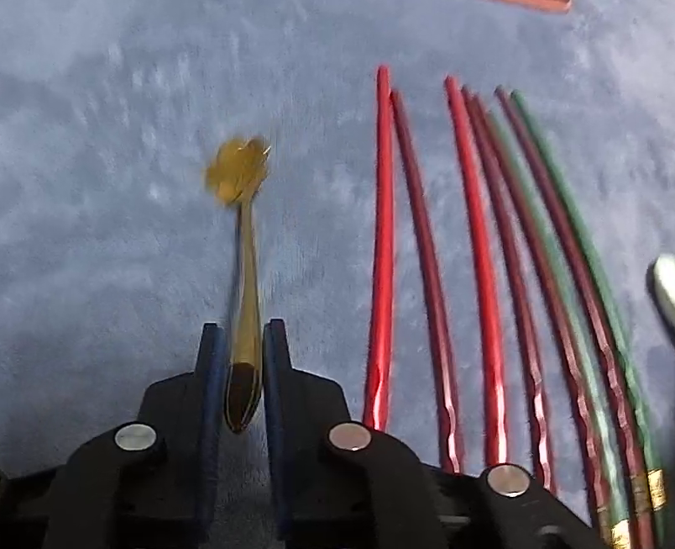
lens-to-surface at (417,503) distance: 7.0 cm
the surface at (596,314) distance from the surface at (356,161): 12.9 cm
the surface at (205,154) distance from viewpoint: 19.4 cm
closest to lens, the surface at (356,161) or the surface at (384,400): the surface at (384,400)
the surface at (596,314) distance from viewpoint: 21.3 cm
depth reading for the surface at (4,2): 19.7 cm
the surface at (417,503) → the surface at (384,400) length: 10.4 cm
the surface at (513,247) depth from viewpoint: 21.2 cm
